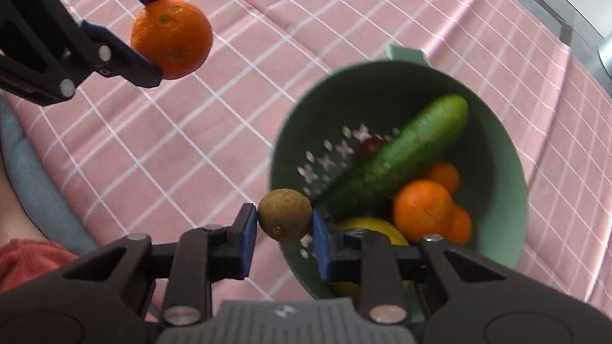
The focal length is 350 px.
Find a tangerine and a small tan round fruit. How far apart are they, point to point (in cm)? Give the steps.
Tangerine: pixel (172, 38), depth ≈ 15.9 cm
Small tan round fruit: pixel (284, 214), depth ≈ 14.6 cm
Offset in the image plane ≈ 9.7 cm
Depth offset = 15.9 - 14.6 = 1.3 cm
Distance = √(offset in the image plane² + depth offset²) = √(9.7² + 1.3²) = 9.8 cm
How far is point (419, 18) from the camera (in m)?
0.386
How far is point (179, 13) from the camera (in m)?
0.161
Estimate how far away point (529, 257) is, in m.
0.277
